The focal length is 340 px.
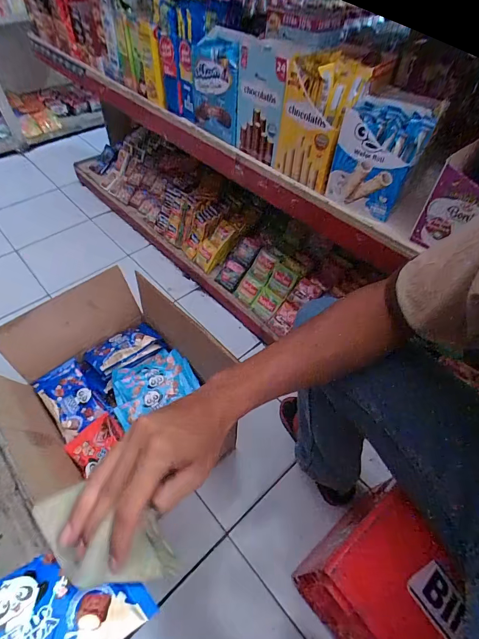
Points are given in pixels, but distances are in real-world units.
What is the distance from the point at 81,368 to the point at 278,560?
81.4cm

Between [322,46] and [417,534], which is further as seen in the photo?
[322,46]

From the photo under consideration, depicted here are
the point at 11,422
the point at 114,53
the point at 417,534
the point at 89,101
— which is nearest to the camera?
the point at 417,534

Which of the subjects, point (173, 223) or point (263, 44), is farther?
point (173, 223)

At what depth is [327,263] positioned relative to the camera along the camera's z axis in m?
0.909

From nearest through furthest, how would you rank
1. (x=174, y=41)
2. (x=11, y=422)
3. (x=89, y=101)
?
(x=11, y=422) → (x=174, y=41) → (x=89, y=101)

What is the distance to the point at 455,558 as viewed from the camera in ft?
1.368

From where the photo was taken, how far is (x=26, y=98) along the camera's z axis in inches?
68.58

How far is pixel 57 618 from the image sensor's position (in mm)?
237

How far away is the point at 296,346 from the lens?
14.70 inches

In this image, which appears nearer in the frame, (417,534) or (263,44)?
(417,534)

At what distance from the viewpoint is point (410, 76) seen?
0.575 metres

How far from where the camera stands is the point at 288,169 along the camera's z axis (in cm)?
60.8

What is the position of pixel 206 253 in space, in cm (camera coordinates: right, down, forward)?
(-10.5, -20.6, 106.3)

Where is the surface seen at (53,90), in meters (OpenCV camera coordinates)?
(-0.963, -1.187, 1.754)

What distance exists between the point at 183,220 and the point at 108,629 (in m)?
1.006

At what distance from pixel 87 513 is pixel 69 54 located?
1263mm

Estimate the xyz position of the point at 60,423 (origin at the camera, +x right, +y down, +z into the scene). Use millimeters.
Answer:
(-341, 199, 646)

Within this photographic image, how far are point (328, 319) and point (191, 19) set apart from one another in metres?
0.640

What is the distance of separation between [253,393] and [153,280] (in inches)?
34.99

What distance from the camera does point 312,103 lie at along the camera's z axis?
1.680ft

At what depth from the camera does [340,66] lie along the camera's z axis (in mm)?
489

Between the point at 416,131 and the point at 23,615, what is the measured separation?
0.651m
